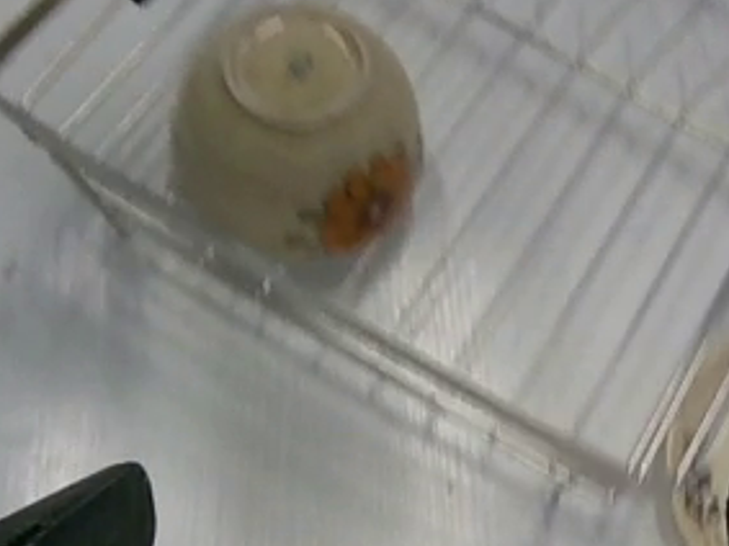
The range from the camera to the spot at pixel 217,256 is 480 mm.
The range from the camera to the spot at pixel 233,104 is 425 mm.
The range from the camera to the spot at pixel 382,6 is 566 mm.
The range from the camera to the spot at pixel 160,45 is 547 mm.
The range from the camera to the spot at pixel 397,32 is 559 mm.
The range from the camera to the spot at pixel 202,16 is 556 mm.
